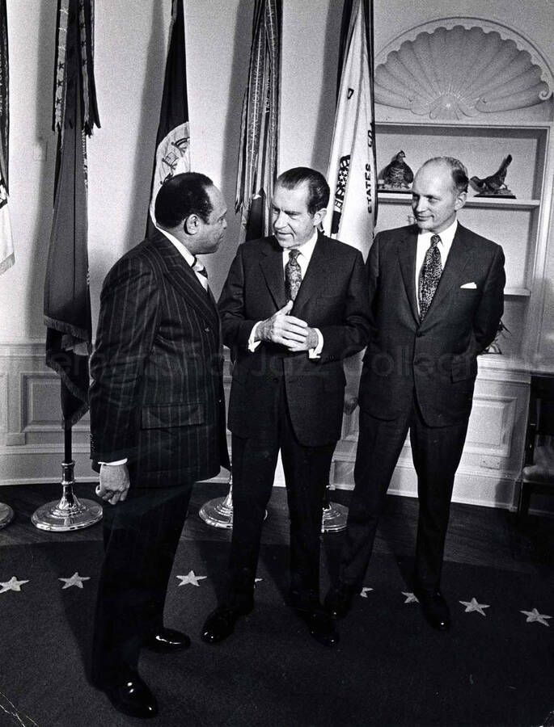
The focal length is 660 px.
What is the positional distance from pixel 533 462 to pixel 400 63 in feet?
6.96

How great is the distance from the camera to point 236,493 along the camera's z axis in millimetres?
2193

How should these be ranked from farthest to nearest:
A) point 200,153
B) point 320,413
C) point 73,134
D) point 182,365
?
point 200,153 → point 73,134 → point 320,413 → point 182,365

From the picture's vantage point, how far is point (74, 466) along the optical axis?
355cm

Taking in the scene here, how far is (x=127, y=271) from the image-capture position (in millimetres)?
1620

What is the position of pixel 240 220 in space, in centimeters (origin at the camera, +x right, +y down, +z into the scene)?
(-19, -75, 345)

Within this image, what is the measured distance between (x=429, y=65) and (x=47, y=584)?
3.01m

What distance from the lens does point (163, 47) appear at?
10.9 ft

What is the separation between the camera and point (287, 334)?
6.42ft

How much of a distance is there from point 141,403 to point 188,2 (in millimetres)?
2520

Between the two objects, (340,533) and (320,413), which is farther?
(340,533)

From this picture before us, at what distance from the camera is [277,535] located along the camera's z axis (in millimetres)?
3039

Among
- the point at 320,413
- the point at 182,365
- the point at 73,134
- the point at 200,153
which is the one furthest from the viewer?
the point at 200,153

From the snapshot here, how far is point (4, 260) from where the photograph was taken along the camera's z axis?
9.55ft

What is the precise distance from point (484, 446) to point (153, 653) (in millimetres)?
2130

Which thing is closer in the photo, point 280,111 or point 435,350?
point 435,350

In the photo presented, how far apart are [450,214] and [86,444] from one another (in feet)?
7.49

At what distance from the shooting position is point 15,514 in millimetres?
3113

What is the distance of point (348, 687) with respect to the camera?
1.95 m

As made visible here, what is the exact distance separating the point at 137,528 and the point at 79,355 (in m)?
1.48

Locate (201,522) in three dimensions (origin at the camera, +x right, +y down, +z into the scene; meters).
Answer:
(-0.36, 0.75, 3.14)

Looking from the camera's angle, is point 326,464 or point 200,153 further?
point 200,153

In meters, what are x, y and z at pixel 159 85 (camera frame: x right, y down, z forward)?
(-0.59, -1.40, 3.34)
